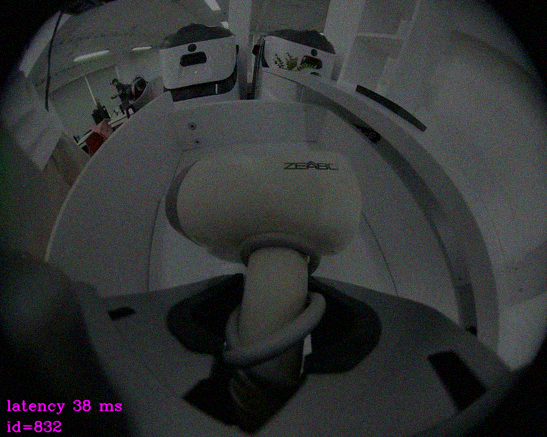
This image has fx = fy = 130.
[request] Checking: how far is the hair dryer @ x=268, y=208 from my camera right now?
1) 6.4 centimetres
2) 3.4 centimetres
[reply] 1) 6.4 centimetres
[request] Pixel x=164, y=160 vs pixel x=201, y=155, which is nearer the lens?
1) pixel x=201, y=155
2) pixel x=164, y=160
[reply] 2) pixel x=164, y=160
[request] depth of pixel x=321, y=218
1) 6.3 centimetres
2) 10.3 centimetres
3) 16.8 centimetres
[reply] 1) 6.3 centimetres
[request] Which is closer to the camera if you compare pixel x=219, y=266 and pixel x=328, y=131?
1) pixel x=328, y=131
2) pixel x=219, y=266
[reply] 2) pixel x=219, y=266
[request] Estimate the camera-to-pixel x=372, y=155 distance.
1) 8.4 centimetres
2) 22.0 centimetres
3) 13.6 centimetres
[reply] 3) 13.6 centimetres
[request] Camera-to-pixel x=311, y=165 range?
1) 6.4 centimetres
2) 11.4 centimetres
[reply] 1) 6.4 centimetres
